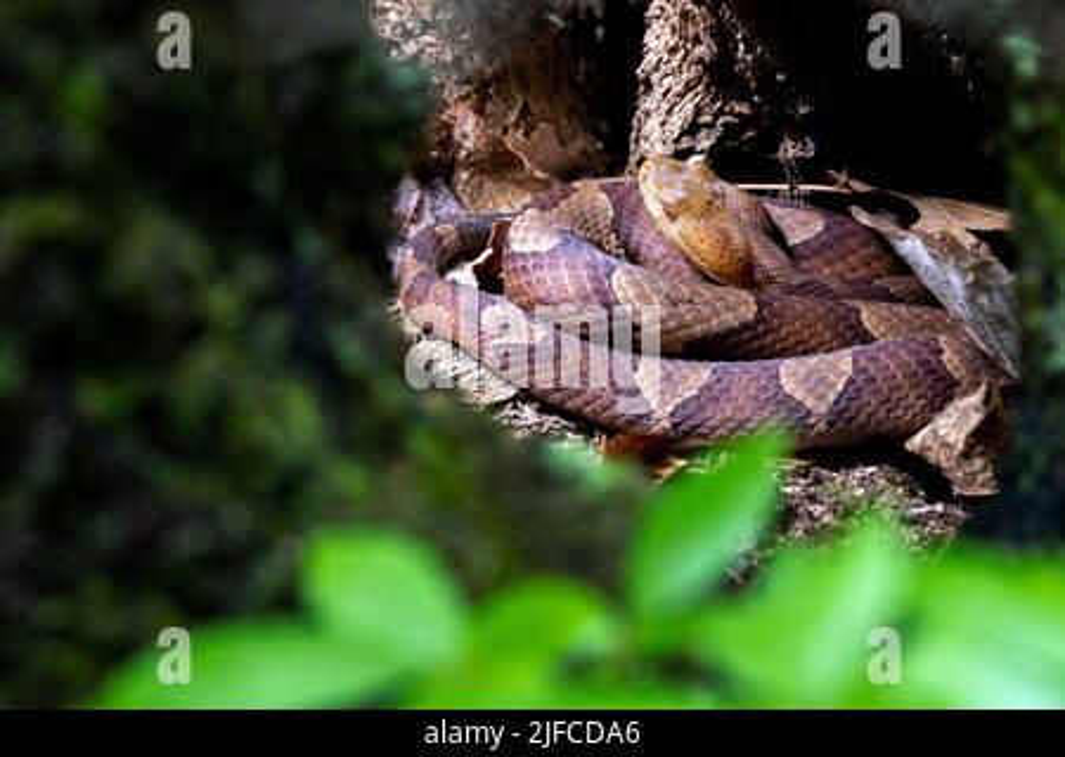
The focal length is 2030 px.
estimated depth of the snake body coil seen at (668,299): 70.8cm.
real distance the snake body coil seen at (668,299) to the green leaf seen at (254,670): 39.3cm.
nearer of the point at (84,460) and the green leaf seen at (254,670): The green leaf seen at (254,670).
real distance the point at (415,254) to the point at (756,330): 13.4cm.
measured depth of the point at (756,330): 70.9cm.
camera-to-point at (415,254) distance: 75.6cm.
